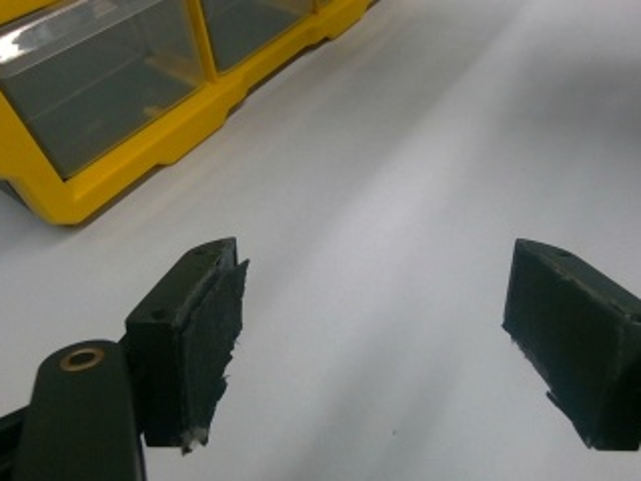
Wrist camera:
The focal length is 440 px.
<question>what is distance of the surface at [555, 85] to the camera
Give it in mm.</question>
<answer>338</answer>
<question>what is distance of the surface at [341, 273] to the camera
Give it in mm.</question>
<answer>236</answer>
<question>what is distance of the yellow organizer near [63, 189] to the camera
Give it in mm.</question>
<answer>232</answer>
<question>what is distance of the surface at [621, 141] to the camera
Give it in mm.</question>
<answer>297</answer>
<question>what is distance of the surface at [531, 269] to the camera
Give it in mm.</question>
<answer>92</answer>
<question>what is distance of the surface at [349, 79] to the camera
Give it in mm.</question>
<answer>346</answer>
